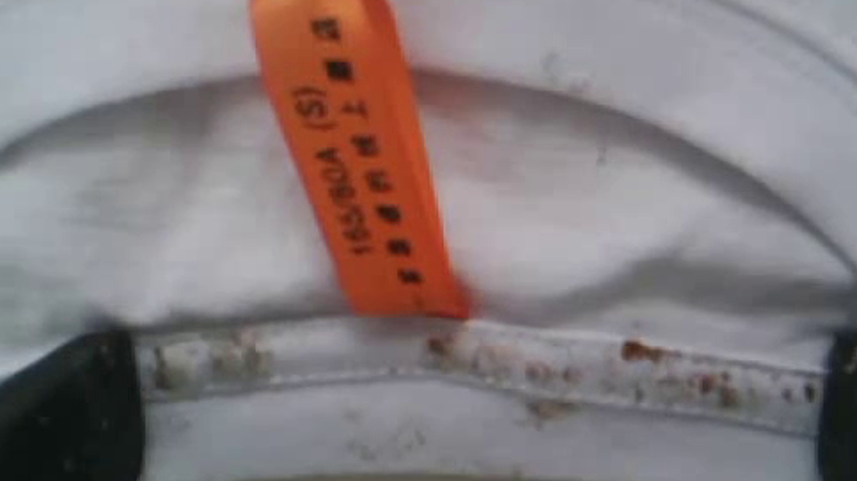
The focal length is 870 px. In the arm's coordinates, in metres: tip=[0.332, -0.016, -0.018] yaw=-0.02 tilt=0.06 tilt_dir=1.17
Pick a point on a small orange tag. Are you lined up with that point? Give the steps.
Small orange tag: pixel (334, 70)
Spot straight below the gripper: (491, 398)
Error right in the picture ≈ -0.017 m
Error up in the picture ≈ 0.049 m
Picture right, in the arm's axes = (cos(yaw), sin(yaw)) = (cos(-0.02), sin(-0.02)) = (1.000, -0.020)
Picture up, in the arm's axes = (-sin(yaw), cos(yaw)) = (0.020, 1.000)
Move = error right × picture right + error up × picture up = -0.017 × (1.000, -0.020) + 0.049 × (0.020, 1.000) = (-0.016, 0.049) m
New position = tip + move = (0.332, -0.016) + (-0.016, 0.049) = (0.316, 0.033) m
Length of the move = √((-0.016)² + 0.049²) = 0.052 m
Lined up (within 0.02 m)? 0.052 ≥ 0.02, so no
